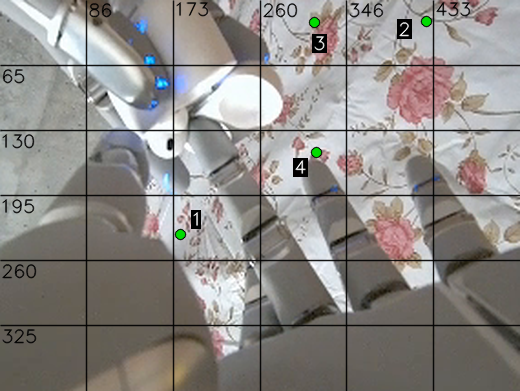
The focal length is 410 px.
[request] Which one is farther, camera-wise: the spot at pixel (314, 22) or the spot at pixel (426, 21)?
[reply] the spot at pixel (314, 22)
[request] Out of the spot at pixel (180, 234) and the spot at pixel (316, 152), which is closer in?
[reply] the spot at pixel (316, 152)
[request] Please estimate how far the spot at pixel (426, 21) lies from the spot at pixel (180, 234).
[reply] 0.604 meters
